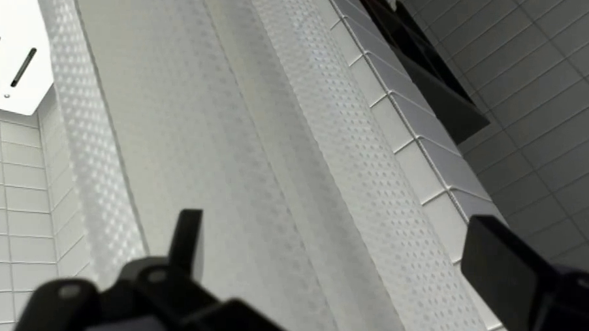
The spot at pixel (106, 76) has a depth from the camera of 250 millimetres.
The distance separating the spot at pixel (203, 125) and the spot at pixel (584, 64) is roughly 1428 millimetres.
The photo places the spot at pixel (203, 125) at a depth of 253 millimetres.
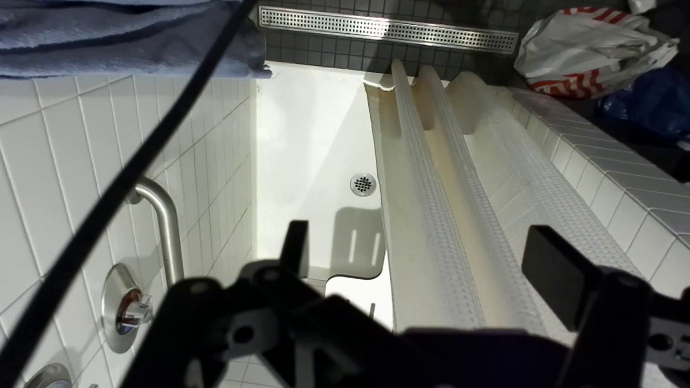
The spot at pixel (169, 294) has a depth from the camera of 102 millimetres.
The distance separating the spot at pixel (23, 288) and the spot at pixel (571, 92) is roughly 1523 millimetres.
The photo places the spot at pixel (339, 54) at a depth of 1496 millimetres.
